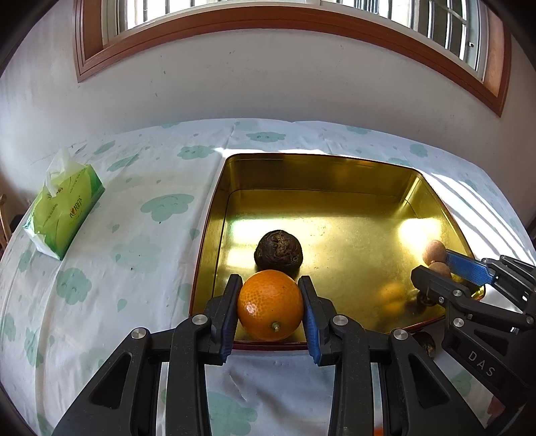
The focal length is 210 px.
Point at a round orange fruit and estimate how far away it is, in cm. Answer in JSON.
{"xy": [270, 303], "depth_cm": 8.8}
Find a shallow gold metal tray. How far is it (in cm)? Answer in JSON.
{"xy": [363, 220], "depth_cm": 21.1}
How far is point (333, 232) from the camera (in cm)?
19.9
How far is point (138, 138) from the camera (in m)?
0.359
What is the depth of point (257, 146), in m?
0.313
